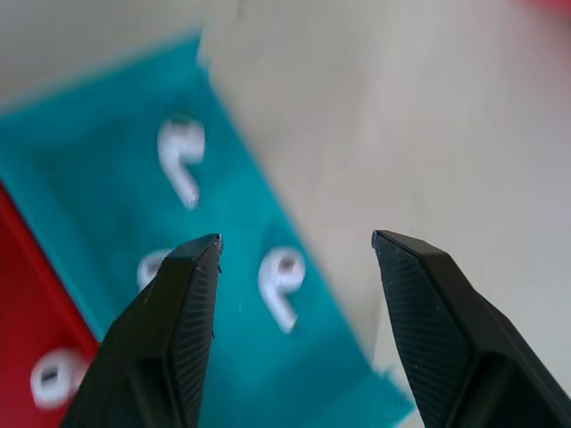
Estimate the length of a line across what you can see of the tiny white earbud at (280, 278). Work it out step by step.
Real size ≈ 3.3 cm
Opposite edges: (274, 316), (286, 247)
Size in pixels = √((286 - 274)² + (316 - 247)²) = 70 px
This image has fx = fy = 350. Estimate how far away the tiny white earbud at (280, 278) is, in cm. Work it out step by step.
Depth = focal length · real size / size in pixels = 350 · 3.3 / 70 = 16.5 cm
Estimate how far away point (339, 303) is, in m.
0.171
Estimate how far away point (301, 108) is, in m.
0.184
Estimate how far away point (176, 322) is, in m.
0.063
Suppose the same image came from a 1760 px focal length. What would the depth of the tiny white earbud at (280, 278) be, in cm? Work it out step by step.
Depth = focal length · real size / size in pixels = 1760 · 3.3 / 70 = 83.0 cm
